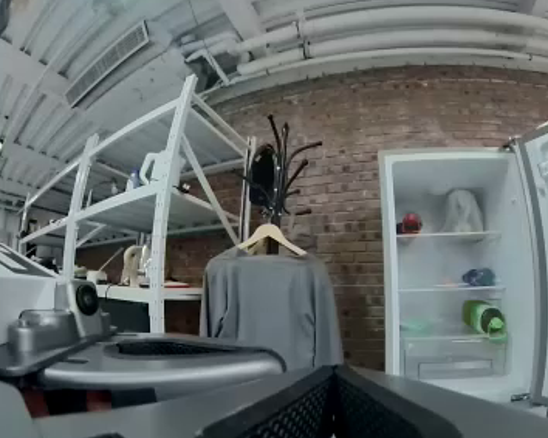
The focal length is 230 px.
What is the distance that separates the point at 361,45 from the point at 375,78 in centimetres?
24.3

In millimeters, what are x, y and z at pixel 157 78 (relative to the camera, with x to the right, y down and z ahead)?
(-896, -1045, 1652)

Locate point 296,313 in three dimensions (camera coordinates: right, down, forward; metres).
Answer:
(0.066, 0.314, 0.742)

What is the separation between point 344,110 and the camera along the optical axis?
1391 mm

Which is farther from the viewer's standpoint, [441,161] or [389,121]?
[389,121]

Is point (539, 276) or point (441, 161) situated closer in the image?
point (539, 276)

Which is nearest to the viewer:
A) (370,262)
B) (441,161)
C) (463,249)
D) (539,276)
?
(539,276)

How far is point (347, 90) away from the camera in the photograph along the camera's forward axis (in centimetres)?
142.5

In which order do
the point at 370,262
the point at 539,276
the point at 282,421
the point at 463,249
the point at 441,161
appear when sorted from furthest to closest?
the point at 370,262, the point at 463,249, the point at 441,161, the point at 539,276, the point at 282,421

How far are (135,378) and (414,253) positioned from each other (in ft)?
3.584

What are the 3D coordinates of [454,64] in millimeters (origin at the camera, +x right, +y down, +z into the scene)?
(1100, -1103, 1155)

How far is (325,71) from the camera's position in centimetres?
154.0

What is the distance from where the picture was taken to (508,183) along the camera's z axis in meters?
0.515

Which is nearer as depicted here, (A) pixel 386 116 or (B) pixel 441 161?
(B) pixel 441 161

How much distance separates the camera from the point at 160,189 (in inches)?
35.88

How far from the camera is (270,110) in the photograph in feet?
5.401

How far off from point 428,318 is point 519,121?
1305mm

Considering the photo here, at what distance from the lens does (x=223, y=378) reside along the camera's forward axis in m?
0.082

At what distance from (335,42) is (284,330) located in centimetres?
157.2

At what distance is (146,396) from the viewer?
0.069 meters

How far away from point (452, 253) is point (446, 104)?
36.55 inches

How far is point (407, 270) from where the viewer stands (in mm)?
917

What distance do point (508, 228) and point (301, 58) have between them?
146.1 cm
